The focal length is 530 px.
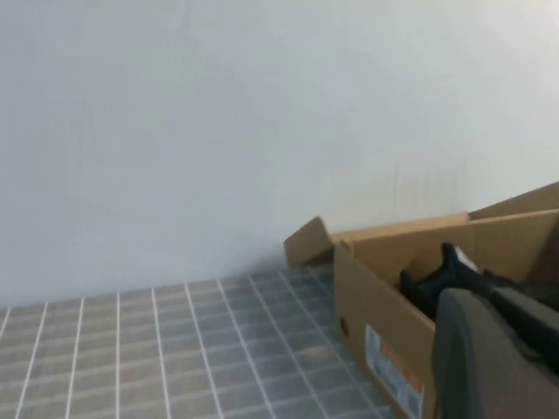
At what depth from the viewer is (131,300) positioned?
769 millimetres

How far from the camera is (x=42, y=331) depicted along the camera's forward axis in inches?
27.60

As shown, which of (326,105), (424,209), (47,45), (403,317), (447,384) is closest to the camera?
(447,384)

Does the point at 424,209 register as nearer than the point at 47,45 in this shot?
No

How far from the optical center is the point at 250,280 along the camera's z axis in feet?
2.674

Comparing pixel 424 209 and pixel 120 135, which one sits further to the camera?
pixel 424 209

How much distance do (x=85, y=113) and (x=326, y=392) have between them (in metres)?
0.448

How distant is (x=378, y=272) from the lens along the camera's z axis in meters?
0.624

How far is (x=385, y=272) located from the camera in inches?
24.65

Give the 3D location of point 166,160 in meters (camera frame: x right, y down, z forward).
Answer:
(-0.150, -0.084, 0.726)

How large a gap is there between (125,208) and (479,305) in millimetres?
682

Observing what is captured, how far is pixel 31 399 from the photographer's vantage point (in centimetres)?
56.9

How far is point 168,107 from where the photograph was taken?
70.0cm

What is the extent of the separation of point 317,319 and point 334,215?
7.82 inches

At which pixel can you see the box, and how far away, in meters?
(367, 298), 0.546 meters

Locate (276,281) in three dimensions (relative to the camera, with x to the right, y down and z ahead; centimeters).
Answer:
(0.0, 9.2, 80.8)

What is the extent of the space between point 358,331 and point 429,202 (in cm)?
36.6

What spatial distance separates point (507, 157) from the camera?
872 millimetres
